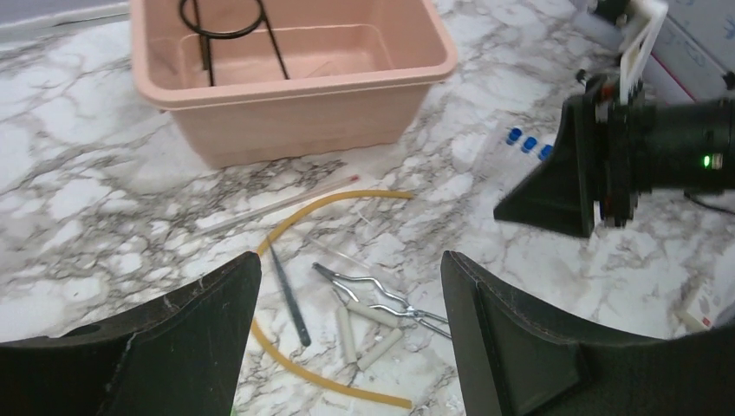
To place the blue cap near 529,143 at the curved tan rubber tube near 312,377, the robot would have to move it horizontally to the left in the image.
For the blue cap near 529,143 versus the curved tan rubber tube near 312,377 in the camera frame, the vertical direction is up.
